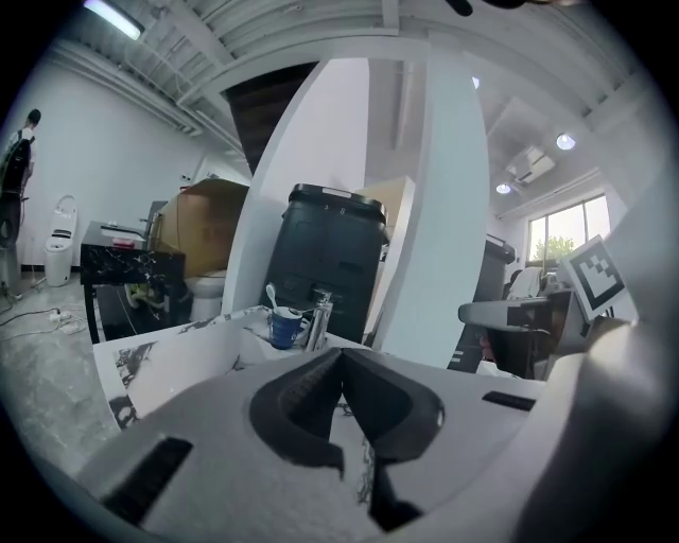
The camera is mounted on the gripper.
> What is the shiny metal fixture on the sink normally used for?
Running water into the sink
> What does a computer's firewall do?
Filters network traffic
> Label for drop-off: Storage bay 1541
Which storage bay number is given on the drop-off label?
Storage bay 1541
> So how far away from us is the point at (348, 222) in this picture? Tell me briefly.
The camera is 727 millimeters from the point at (348, 222).
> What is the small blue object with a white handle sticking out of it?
It is a blue cup holding what looks like a white brush or utensil.
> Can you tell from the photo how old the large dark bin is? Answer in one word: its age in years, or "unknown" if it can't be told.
Unknown
